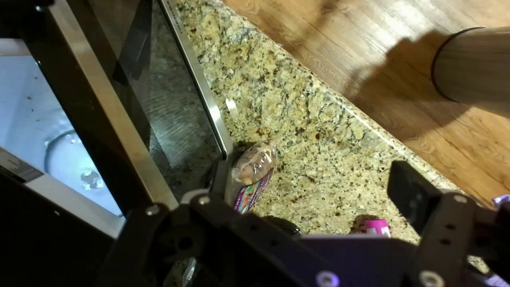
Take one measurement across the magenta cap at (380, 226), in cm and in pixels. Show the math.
Actual span ~ 4.0 cm
Endpoints: (365, 224), (389, 228)
Span in the image = sqrt((389 - 365)**2 + (228 - 224)**2) = 24 px
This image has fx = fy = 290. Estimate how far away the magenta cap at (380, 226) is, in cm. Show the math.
Depth = focal length * actual span / span in the image = 290 * 4.0 / 24 = 48.3 cm
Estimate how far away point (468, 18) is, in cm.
117.1
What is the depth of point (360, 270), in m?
0.083
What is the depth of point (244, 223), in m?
0.094
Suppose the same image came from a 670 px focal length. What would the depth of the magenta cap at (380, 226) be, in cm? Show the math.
Depth = focal length * actual span / span in the image = 670 * 4.0 / 24 = 111.7 cm
